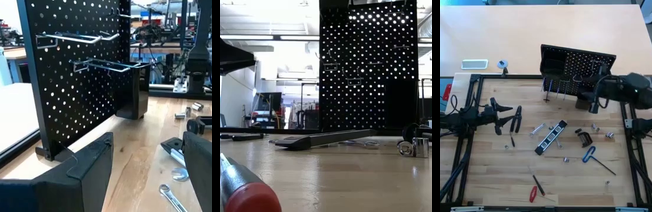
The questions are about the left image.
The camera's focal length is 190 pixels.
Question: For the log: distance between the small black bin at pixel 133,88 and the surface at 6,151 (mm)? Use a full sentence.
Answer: The surface at 6,151 lies at a distance from the small black bin at pixel 133,88 of about 297 mm.

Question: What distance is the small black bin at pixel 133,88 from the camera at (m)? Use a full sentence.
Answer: The distance from the camera to the small black bin at pixel 133,88 is 0.45 m.

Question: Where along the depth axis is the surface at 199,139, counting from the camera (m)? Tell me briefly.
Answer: The surface at 199,139 sits 0.09 m from the camera.

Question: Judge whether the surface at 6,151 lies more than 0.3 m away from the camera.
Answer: yes

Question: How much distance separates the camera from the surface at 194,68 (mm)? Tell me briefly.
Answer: The surface at 194,68 is at a depth of 611 mm.

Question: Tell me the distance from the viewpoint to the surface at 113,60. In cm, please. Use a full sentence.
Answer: The camera sees the surface at 113,60 at a depth of 50 cm.

